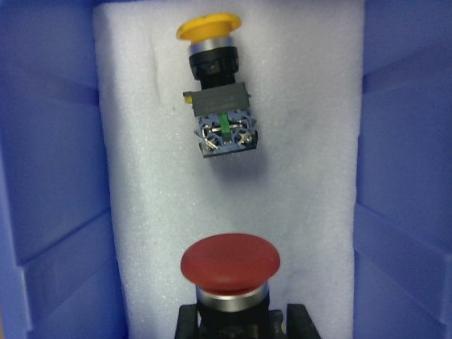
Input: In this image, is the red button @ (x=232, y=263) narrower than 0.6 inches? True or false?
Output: false
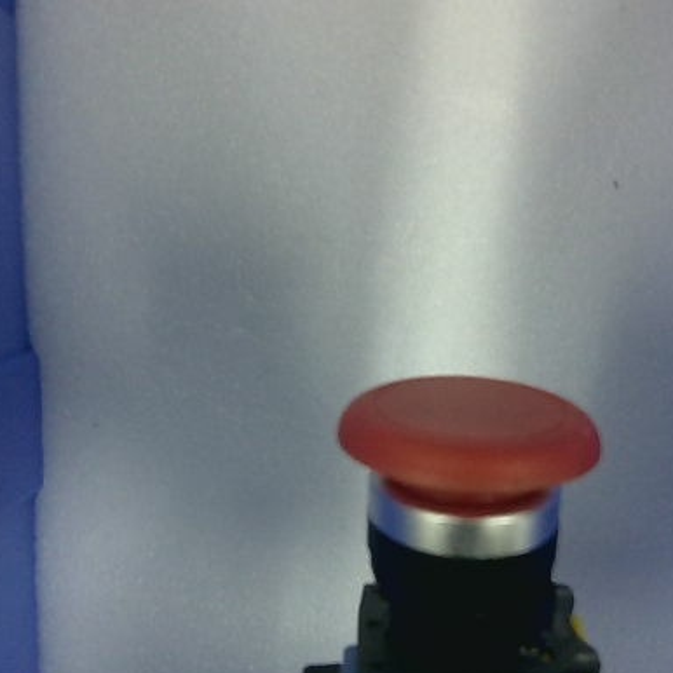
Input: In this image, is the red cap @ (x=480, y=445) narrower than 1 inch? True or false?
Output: false
